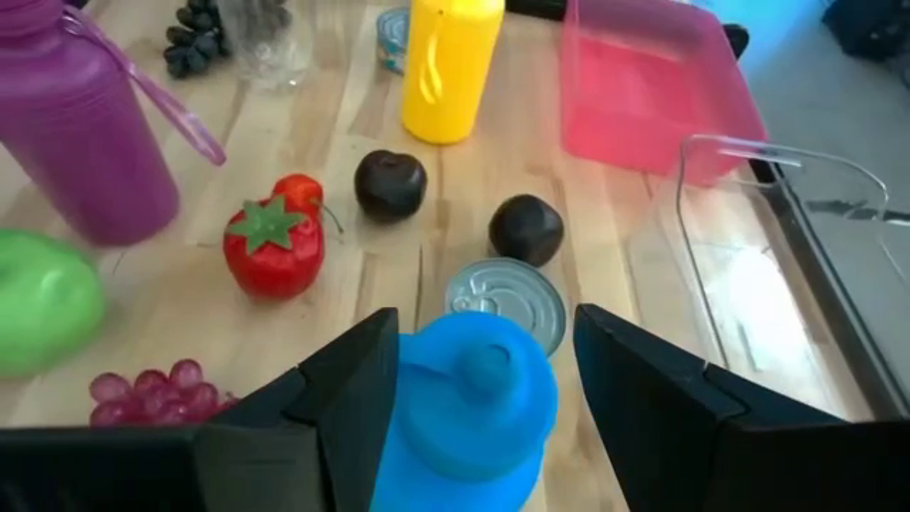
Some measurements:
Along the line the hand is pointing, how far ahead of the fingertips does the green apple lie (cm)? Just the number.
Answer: 12.5
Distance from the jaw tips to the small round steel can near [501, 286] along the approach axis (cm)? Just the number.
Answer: 20.6
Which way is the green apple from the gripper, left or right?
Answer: left
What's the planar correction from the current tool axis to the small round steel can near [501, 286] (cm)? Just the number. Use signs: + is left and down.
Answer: -2.3, 8.3
